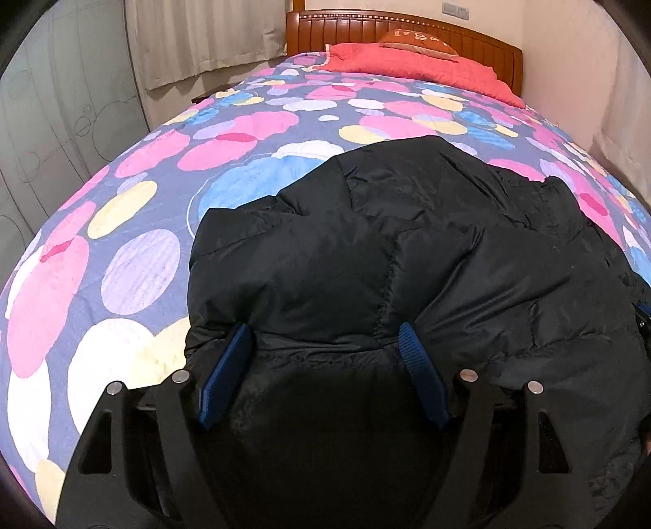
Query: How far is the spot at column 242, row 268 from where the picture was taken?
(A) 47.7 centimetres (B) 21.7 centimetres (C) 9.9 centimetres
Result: (C)
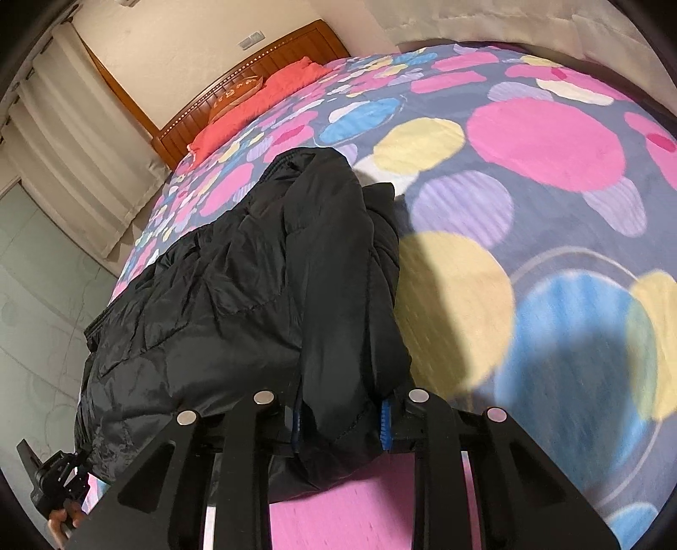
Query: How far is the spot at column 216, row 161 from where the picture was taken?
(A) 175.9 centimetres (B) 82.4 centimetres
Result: (B)
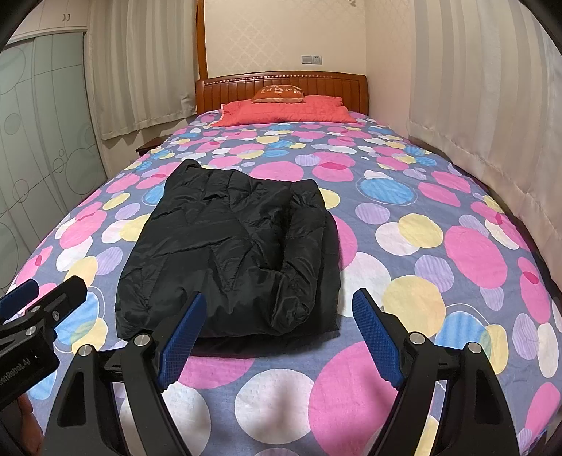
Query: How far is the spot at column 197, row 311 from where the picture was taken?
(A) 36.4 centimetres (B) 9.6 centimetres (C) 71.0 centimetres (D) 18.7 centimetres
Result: (B)
